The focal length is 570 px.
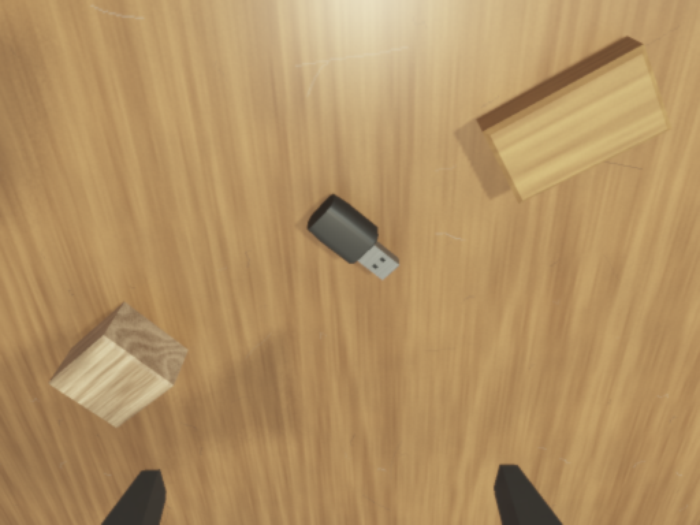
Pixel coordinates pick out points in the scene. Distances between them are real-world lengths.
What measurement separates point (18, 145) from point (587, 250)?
18.7 centimetres

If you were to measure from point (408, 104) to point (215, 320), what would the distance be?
4.16 inches

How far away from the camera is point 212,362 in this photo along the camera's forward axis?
223mm

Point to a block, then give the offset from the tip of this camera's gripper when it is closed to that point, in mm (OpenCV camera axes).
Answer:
(576, 119), offset (65, -78, 49)

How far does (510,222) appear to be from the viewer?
0.612 feet

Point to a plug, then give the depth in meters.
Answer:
[352,235], 0.178 meters

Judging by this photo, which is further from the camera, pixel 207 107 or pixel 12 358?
pixel 12 358

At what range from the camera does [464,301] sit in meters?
0.204

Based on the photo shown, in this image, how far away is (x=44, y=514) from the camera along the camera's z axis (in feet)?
0.916

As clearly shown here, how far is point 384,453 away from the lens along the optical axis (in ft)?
0.815

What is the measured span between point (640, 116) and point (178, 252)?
0.148 m

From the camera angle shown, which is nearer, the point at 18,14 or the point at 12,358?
the point at 18,14

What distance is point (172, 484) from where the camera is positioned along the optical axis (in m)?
0.264

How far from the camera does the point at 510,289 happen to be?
20.1 cm

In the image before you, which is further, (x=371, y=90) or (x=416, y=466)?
(x=416, y=466)

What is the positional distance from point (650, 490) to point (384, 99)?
215mm

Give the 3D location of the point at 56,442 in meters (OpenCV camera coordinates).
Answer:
(-0.129, 0.079, 0.251)

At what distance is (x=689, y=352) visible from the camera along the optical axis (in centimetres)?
21.3

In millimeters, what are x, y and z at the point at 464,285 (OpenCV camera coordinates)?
(40, 8, 200)
